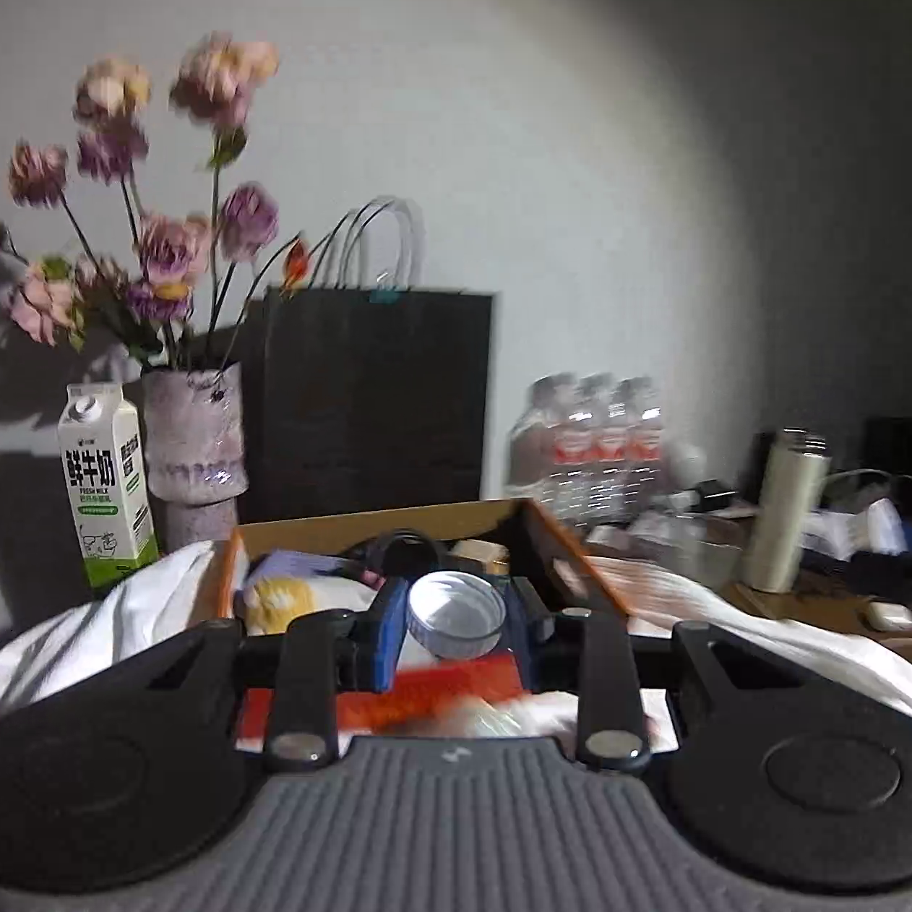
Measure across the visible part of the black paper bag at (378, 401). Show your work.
Actual size ≈ 27.8 cm
Edge pixels: (243, 407), (487, 397)
Apparent size = √((487 − 243)² + (407 − 397)²) = 244 px
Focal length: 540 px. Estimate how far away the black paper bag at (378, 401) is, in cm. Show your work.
Distance from the camera = focal length × actual size ÷ apparent size = 540 × 27.8 ÷ 244 = 61.5 cm
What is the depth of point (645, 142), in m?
0.653
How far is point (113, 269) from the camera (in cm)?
46.4
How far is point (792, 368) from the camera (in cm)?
84.2
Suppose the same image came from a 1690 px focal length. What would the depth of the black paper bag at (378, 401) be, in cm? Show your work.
Distance from the camera = focal length × actual size ÷ apparent size = 1690 × 27.8 ÷ 244 = 192.5 cm
